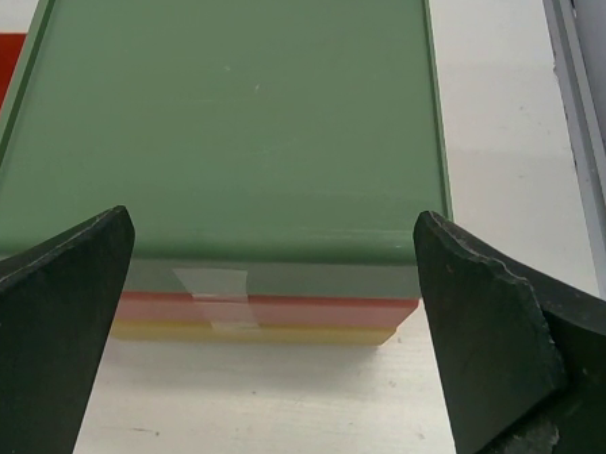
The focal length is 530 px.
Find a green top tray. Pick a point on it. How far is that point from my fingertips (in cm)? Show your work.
Where the fingertips would meet: pixel (271, 223), depth ~ 14.9 cm
Green top tray: pixel (231, 88), depth ~ 24.5 cm
Ahead = object depth - fingertip depth = 24.5 - 14.9 = 9.6 cm
Right of the fingertips ~ -2.2 cm
Down from the fingertips ~ -5.2 cm
Distance = sqrt(ahead**2 + right**2 + down**2) = sqrt(9.6**2 + (-2.2)**2 + (-5.2)**2) = 11.1 cm
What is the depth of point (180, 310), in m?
0.300
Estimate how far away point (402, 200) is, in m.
0.216
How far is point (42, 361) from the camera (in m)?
0.098
